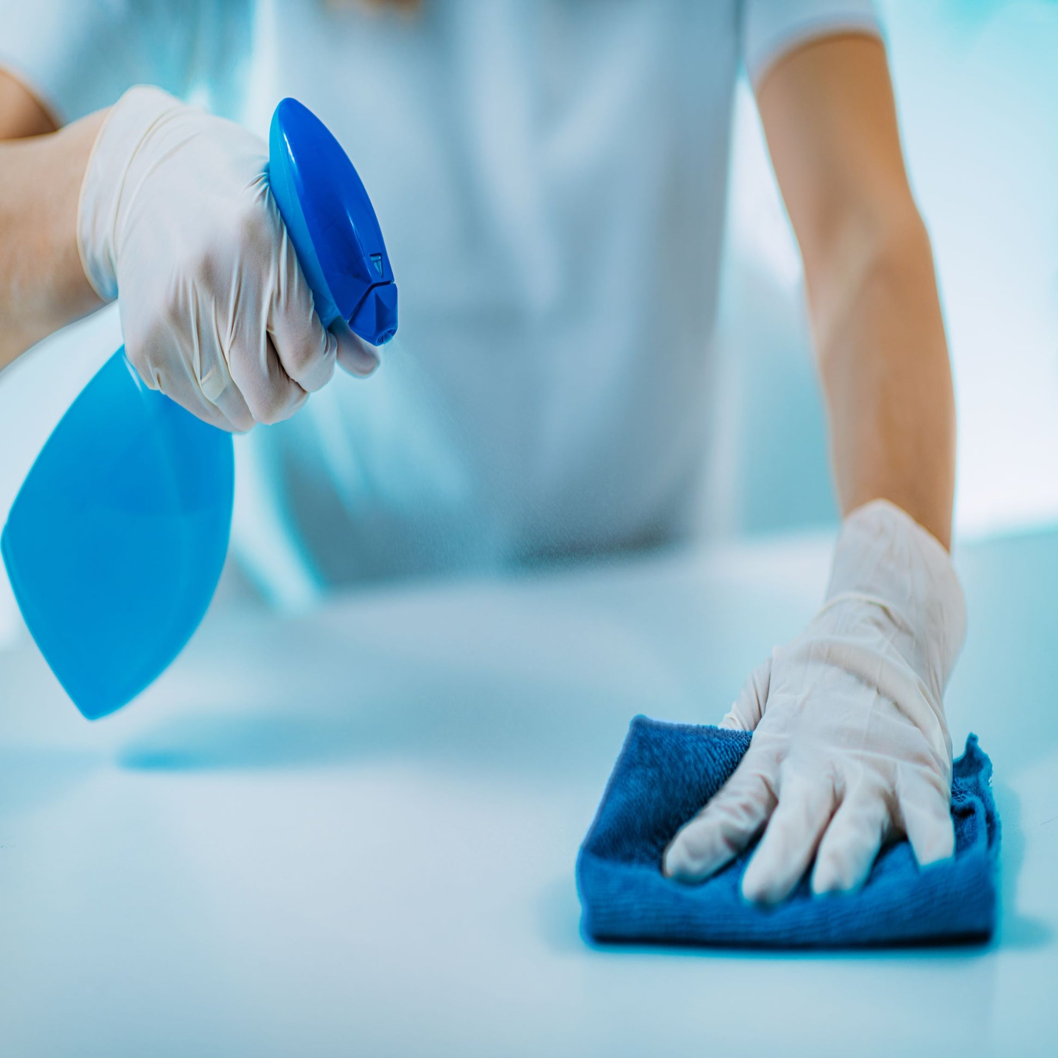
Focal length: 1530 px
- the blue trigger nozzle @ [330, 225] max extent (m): 0.101
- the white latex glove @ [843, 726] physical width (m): 0.089
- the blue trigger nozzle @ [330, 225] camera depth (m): 0.588
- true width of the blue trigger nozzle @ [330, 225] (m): 0.033
